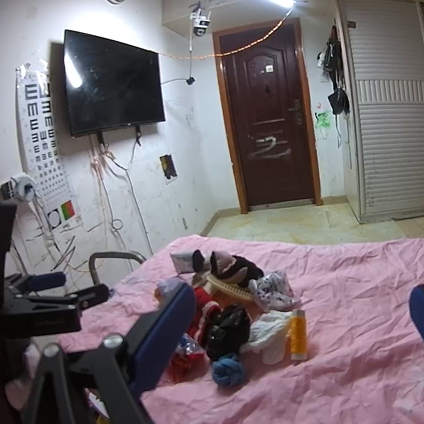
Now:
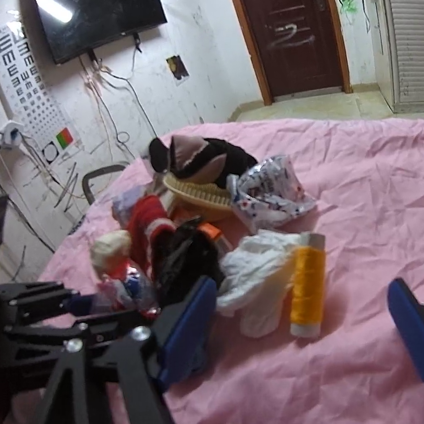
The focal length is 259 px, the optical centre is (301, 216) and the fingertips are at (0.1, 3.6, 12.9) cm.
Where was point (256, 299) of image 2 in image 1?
[272, 342]
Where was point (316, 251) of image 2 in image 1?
[301, 317]
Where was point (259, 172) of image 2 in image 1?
[269, 279]
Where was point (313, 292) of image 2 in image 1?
[301, 337]
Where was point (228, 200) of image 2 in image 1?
[250, 294]
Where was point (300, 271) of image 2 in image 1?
[293, 328]
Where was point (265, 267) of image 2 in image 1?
[276, 326]
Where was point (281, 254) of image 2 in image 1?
[283, 320]
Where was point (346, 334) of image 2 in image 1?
[321, 357]
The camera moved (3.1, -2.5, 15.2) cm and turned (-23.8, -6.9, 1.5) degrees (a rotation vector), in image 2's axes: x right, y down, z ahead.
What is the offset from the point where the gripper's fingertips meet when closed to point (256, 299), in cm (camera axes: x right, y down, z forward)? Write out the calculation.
In image 1: (272, 342)
Lens distortion: too large to triangulate
Estimated depth ≈ 13.8 cm
Right of the camera ≈ -2.5 cm
Down from the camera ≈ 4.6 cm
Offset = (right, down, depth) − fingertips = (-2.5, 4.6, 13.8) − (0.1, 3.6, 12.9) = (-2.6, 1.0, 0.9) cm
Between the fingers? maybe
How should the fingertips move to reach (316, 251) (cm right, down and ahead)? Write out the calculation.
In image 1: (301, 317)
Lens distortion: too large to triangulate
Estimated depth ≈ 13.9 cm
Right of the camera = (x − centre x) × depth / focal length = (316 − 301) × 13.9 / 259 = 0.8 cm
Down from the camera = (y − centre y) × depth / focal length = (251 − 216) × 13.9 / 259 = 1.9 cm
Offset = (right, down, depth) − fingertips = (0.8, 1.9, 13.9) − (0.1, 3.6, 12.9) = (0.7, -1.7, 1.0) cm
Between the fingers? maybe
